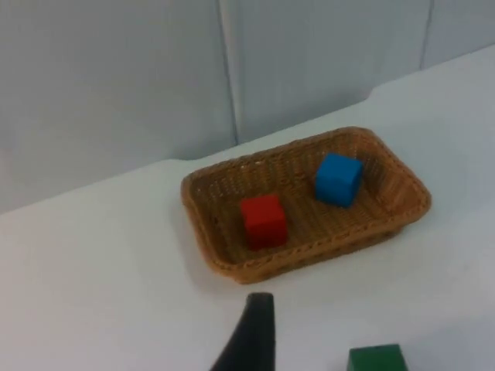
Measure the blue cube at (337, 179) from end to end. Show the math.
Actual size ≈ 6.7 cm
Edges: (331, 203), (344, 156)
Apparent size = √((344 − 331)² + (203 − 156)²) = 49 px
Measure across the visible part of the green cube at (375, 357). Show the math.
Actual size ≈ 5.1 cm
Edges: (349, 357), (403, 357)
Apparent size = 403 − 349 = 54 px
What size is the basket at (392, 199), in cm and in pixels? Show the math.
Actual size ≈ 29.2 cm
Edges: (195, 235), (408, 169)
Apparent size = √((408 − 195)² + (235 − 169)²) = 223 px
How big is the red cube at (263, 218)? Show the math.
Actual size ≈ 6.6 cm
Edges: (259, 196), (270, 246)
Apparent size = √((270 − 259)² + (246 − 196)²) = 51 px
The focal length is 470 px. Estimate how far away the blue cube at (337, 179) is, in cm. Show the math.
Distance = focal length × actual size ÷ apparent size = 470 × 6.7 ÷ 49 = 64.3 cm
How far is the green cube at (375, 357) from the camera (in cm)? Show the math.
Distance = focal length × actual size ÷ apparent size = 470 × 5.1 ÷ 54 = 44.4 cm
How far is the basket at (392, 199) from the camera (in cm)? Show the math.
Distance = focal length × actual size ÷ apparent size = 470 × 29.2 ÷ 223 = 61.5 cm
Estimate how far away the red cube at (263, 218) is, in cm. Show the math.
Distance = focal length × actual size ÷ apparent size = 470 × 6.6 ÷ 51 = 60.8 cm
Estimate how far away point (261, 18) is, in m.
0.709
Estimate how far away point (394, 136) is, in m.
0.788
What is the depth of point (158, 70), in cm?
68.4
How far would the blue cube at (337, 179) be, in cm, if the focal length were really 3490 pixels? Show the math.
Distance = focal length × actual size ÷ apparent size = 3490 × 6.7 ÷ 49 = 477.2 cm
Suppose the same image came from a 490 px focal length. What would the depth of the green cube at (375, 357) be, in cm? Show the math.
Distance = focal length × actual size ÷ apparent size = 490 × 5.1 ÷ 54 = 46.3 cm
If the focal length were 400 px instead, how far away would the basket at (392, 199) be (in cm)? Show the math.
Distance = focal length × actual size ÷ apparent size = 400 × 29.2 ÷ 223 = 52.4 cm
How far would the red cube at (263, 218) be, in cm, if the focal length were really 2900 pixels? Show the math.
Distance = focal length × actual size ÷ apparent size = 2900 × 6.6 ÷ 51 = 375.3 cm
